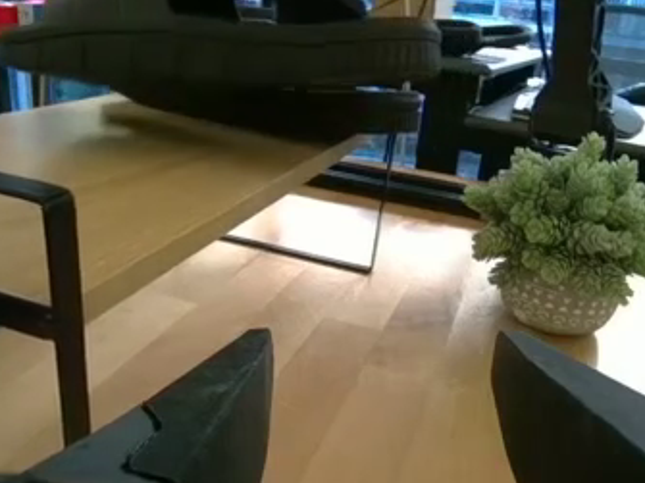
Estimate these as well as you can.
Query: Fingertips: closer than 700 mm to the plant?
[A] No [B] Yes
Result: B
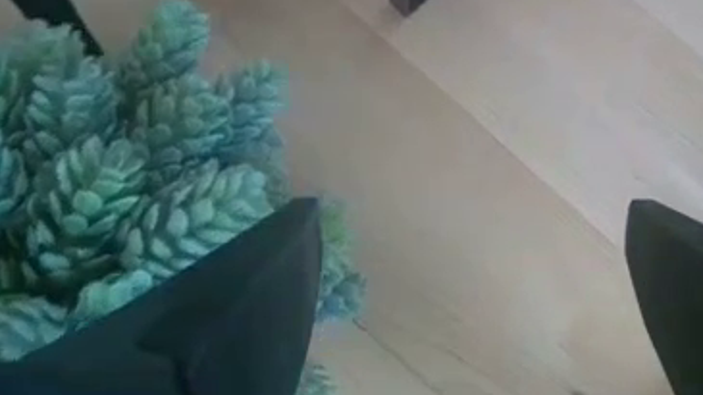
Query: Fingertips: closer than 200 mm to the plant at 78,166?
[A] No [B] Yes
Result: B
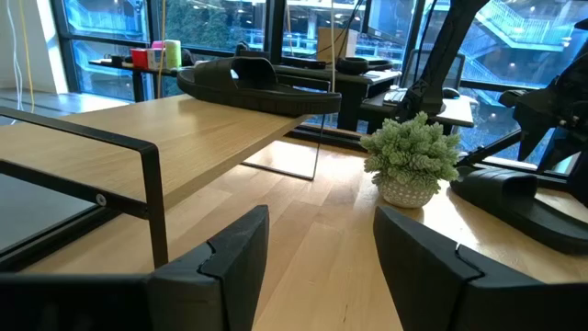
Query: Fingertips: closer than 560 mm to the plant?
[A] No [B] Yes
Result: B
